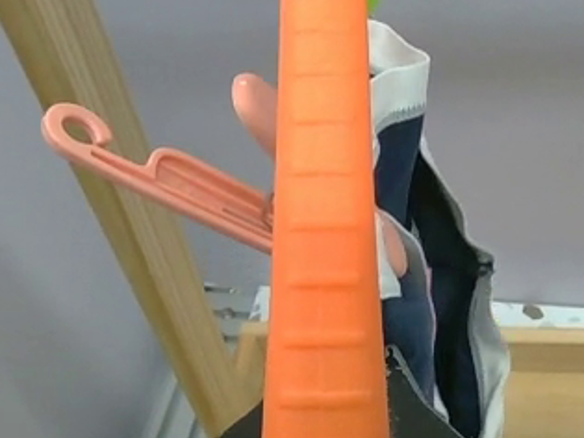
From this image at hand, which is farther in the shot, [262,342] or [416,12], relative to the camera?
[262,342]

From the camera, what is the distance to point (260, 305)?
2.441 ft

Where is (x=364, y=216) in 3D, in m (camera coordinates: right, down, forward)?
(0.010, 0.000, 0.096)

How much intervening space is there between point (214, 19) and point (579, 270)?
0.382 metres

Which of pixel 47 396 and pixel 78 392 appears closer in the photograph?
pixel 47 396

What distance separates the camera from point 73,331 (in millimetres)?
609

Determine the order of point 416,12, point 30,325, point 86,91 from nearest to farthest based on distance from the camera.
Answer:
1. point 86,91
2. point 416,12
3. point 30,325

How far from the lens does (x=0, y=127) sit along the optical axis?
51.6 centimetres

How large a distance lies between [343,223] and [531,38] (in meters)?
0.433

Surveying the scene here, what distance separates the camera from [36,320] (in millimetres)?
564

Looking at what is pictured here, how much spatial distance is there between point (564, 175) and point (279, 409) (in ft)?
1.725

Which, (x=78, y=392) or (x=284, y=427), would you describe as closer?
(x=284, y=427)

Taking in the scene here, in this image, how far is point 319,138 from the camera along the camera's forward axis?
10.1cm

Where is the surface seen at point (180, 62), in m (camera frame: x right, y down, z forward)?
(-0.083, -0.120, 0.574)

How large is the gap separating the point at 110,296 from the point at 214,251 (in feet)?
0.411

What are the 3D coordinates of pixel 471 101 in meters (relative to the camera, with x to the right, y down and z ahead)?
(0.135, -0.088, 0.530)

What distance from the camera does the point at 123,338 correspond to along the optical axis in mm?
683

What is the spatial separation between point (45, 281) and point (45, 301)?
0.016 m

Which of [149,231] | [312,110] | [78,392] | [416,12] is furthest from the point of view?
[78,392]

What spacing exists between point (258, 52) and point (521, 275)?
31.6 cm

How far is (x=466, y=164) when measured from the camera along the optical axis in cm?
57.7

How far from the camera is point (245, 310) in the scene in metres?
0.750

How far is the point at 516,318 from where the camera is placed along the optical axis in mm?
670
